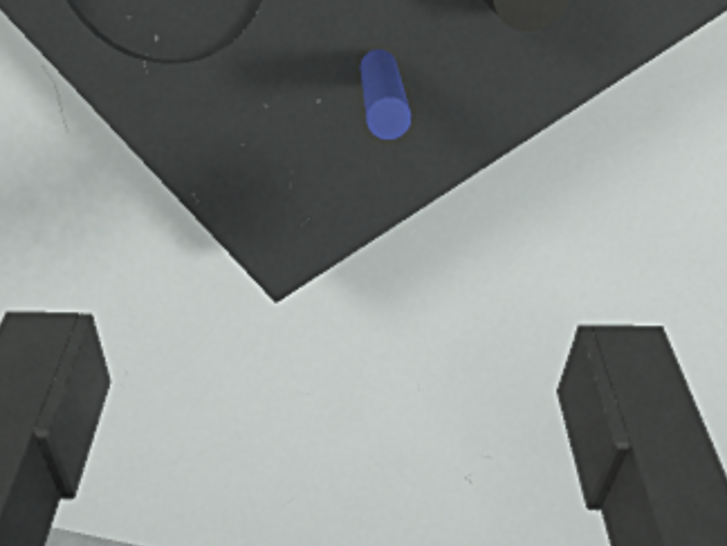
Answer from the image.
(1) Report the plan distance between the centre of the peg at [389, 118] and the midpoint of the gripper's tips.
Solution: approx. 0.027 m
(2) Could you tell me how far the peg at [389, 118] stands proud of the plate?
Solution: approx. 0.034 m
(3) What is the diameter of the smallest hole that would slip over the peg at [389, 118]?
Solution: approx. 0.008 m
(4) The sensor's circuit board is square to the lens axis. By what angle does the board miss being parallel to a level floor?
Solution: approx. 31°
